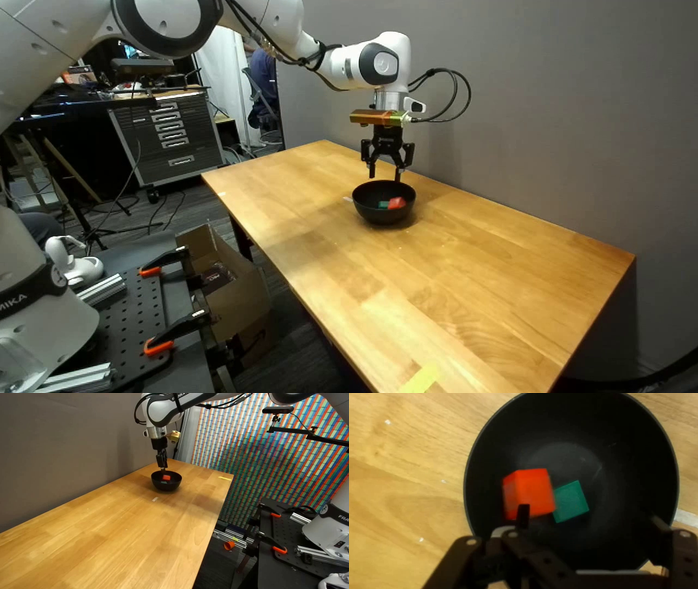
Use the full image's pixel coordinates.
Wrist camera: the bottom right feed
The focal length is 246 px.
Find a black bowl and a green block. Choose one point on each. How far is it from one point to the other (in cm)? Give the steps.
Black bowl: at (633, 437), depth ~ 22.2 cm
Green block: at (571, 501), depth ~ 24.1 cm
Gap across the image ~ 7.9 cm
Depth gap = 24.1 - 22.2 = 1.9 cm
Total distance = sqrt(gap across the image**2 + depth gap**2) = sqrt(7.9**2 + 1.9**2) = 8.1 cm
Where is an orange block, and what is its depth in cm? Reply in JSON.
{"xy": [534, 491], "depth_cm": 20.6}
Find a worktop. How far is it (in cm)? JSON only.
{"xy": [387, 495], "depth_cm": 27.0}
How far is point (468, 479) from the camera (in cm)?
19.3
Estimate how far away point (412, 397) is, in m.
0.26
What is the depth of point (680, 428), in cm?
25.6
